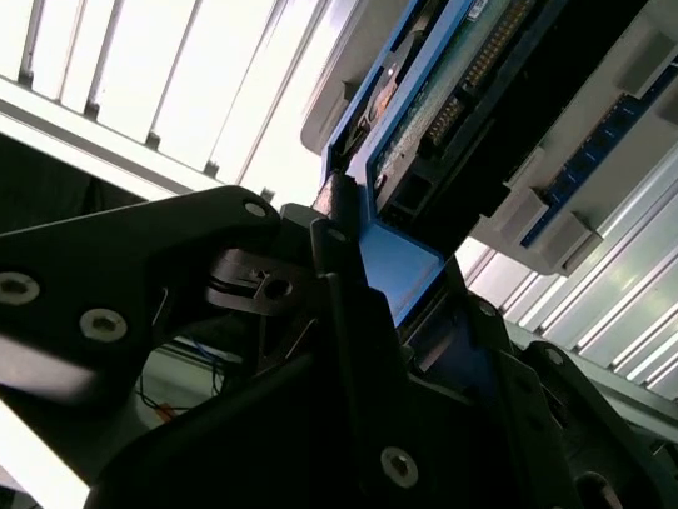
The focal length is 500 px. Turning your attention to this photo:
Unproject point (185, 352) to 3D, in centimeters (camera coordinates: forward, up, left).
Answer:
(129.5, -25.5, 40.0)

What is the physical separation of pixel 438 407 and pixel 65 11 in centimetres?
30.7

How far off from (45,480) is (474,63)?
11.3 centimetres

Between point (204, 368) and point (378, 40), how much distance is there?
1191mm

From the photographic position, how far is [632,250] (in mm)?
351

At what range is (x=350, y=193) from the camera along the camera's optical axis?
0.147m

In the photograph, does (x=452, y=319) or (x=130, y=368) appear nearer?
(x=130, y=368)

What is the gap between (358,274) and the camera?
0.346 ft

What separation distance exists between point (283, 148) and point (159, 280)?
24.2cm

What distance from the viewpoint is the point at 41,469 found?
65mm

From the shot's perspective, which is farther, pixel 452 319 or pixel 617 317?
pixel 617 317

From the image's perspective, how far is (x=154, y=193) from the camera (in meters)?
0.335

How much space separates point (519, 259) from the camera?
348 millimetres

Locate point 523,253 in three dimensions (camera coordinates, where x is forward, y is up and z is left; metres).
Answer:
(0.344, 0.001, -0.129)

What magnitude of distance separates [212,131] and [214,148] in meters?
0.011

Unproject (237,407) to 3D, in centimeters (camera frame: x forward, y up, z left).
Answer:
(6.9, -2.1, 1.4)

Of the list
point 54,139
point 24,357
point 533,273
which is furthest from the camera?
point 533,273

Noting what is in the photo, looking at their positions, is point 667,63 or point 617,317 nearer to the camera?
point 667,63

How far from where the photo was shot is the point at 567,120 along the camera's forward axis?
29.8 centimetres

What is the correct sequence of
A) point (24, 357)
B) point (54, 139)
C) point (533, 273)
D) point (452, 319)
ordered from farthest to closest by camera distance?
1. point (533, 273)
2. point (54, 139)
3. point (452, 319)
4. point (24, 357)

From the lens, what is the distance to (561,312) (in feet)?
1.246

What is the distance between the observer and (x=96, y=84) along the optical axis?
30.2cm

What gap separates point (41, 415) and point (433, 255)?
0.091 meters
